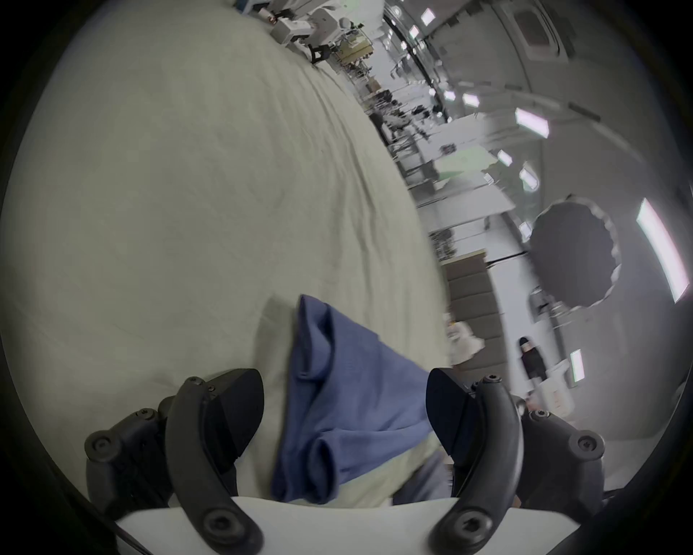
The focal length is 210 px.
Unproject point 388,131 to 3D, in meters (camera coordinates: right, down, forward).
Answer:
(0.796, -2.783, 3.189)

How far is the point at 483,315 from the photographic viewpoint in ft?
3.537

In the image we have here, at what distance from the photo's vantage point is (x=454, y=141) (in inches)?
168.99

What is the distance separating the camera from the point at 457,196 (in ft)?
10.110

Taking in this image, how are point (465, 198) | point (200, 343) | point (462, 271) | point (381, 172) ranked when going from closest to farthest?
point (200, 343), point (381, 172), point (462, 271), point (465, 198)

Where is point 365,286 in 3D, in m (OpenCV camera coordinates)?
(0.023, 0.010, 0.252)

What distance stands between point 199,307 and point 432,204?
12.744ft

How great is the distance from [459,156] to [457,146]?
1.581 m

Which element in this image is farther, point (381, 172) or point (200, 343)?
point (381, 172)

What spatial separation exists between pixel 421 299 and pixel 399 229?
7.93 inches

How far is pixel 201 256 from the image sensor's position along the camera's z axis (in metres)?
0.090

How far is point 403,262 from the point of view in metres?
0.454

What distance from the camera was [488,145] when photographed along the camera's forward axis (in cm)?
410.3

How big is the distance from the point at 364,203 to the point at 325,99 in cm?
29.1

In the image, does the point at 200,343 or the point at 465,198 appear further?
the point at 465,198

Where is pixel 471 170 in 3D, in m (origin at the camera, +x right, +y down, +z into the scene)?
(2.301, -2.002, 2.996)

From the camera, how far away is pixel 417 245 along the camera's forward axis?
699mm

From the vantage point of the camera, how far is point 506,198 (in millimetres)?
2380

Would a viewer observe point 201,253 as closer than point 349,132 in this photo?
Yes

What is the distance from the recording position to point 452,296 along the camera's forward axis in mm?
1264

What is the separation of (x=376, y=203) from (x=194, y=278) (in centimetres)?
37.0

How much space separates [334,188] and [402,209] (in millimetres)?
479

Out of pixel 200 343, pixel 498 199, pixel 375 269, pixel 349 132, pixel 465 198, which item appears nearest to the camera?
pixel 200 343
